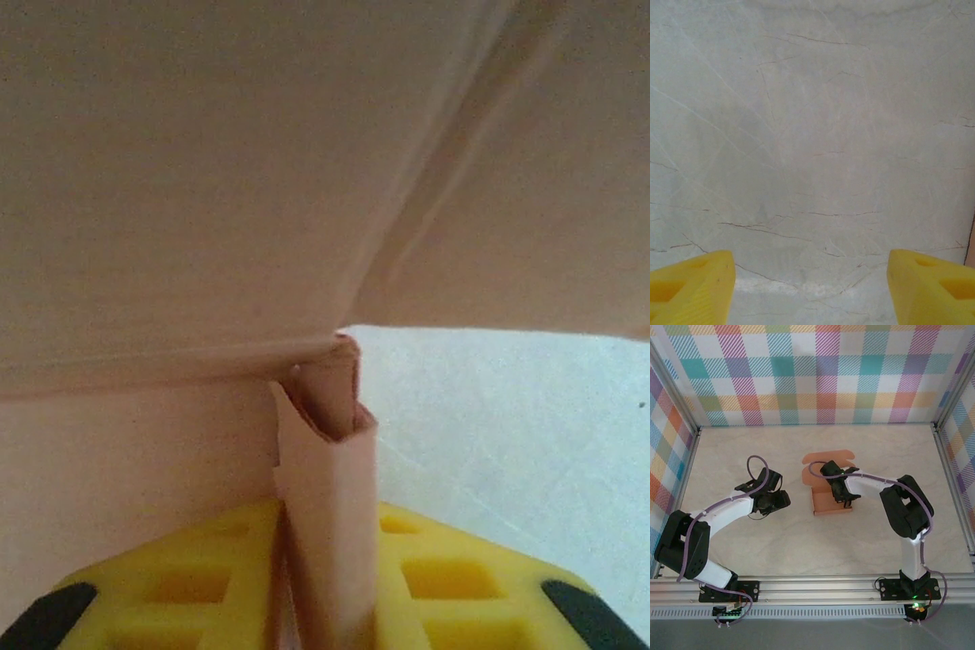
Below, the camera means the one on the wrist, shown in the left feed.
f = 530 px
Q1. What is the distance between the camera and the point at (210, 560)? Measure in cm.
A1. The camera is 7.0 centimeters from the point at (210, 560).

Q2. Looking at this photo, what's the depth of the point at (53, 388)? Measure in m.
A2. About 0.084 meters.

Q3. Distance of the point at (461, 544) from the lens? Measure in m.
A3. It's about 0.073 meters away.

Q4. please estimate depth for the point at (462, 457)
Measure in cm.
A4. Its depth is about 10.8 centimeters.

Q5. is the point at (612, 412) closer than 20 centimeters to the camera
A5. Yes

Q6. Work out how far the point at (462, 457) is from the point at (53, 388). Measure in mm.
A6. Somewhere around 77 millimeters.

